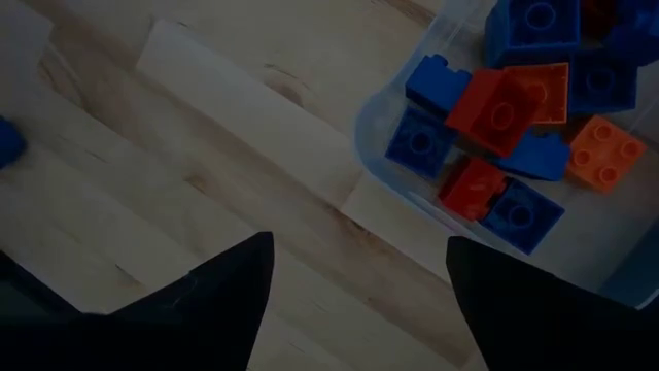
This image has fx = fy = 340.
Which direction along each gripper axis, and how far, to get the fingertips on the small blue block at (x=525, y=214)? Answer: right: 9.8 cm; down: 2.5 cm; forward: 7.4 cm
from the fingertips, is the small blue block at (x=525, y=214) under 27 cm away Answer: yes
